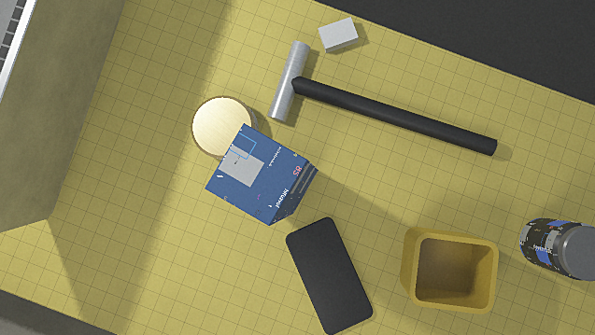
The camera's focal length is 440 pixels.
how far away is the box at x=262, y=176 from the camera in this shot
[cm]
40 centimetres
Is the laptop at x=29, y=80 less than 80 centimetres away from where the picture was taken?
yes
Depth-wise, the jar at x=568, y=248 or the block at x=338, y=34: which comes first?
the jar
